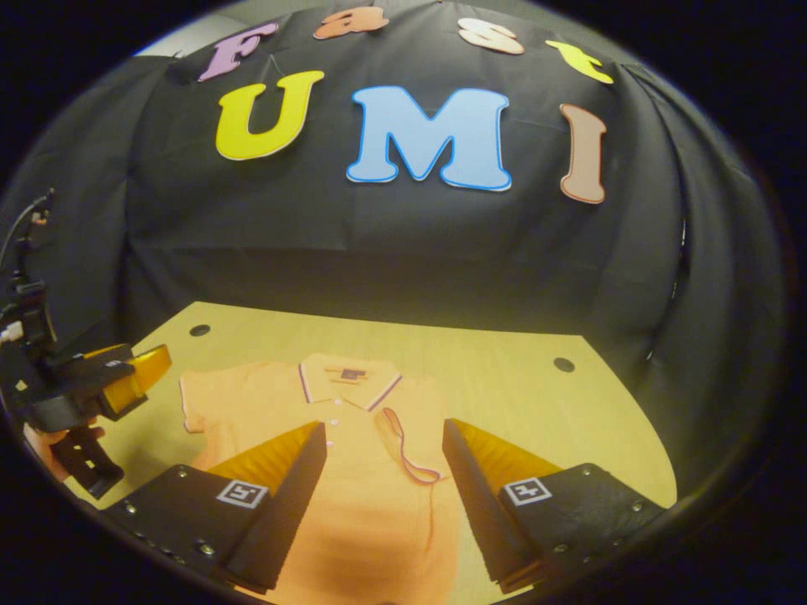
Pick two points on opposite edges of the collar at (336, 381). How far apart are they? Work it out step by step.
Real size ≈ 15.9 cm
Edges: (300, 377), (393, 388)
Apparent size = √((393 − 300)² + (388 − 377)²) = 94 px
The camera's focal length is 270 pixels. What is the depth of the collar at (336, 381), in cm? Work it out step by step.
Distance = focal length × real size ÷ apparent size = 270 × 15.9 ÷ 94 = 45.7 cm
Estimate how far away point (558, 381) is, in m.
0.436
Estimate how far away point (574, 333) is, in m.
0.613
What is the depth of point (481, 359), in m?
0.515
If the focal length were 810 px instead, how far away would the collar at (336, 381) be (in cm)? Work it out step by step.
Distance = focal length × real size ÷ apparent size = 810 × 15.9 ÷ 94 = 137.0 cm
